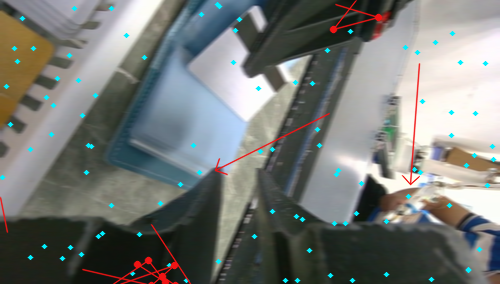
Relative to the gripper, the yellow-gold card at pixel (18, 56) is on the left.
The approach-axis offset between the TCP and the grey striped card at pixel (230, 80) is 63 mm.
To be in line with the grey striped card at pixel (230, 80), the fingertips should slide 8 mm to the left.
